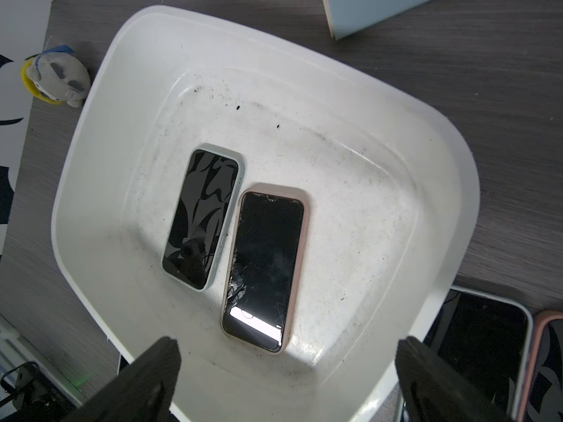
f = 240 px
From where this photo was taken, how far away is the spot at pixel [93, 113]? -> around 10.8 in
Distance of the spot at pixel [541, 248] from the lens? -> around 6.5 in
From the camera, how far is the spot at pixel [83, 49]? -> around 16.7 in
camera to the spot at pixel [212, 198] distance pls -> around 10.9 in
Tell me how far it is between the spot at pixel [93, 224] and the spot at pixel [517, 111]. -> around 17.2 in
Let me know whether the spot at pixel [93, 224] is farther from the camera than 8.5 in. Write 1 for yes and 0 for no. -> 1
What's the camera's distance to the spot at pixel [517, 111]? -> around 6.8 in
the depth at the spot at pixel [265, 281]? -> around 9.7 in
